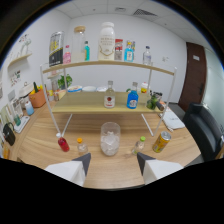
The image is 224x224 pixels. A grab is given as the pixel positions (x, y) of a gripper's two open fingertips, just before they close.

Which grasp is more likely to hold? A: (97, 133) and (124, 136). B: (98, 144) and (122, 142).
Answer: A

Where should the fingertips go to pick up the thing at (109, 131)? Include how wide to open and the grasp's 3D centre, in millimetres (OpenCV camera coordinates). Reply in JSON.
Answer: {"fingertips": [[98, 133], [123, 134]], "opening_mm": 83, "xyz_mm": [-5, 73, 285]}

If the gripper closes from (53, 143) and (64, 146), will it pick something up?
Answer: No

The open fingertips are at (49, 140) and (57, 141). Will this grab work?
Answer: No

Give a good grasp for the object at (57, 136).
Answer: [[56, 139], [65, 140]]

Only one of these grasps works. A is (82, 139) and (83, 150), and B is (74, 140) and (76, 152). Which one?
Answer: A

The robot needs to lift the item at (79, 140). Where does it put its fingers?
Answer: [[76, 146], [86, 143]]

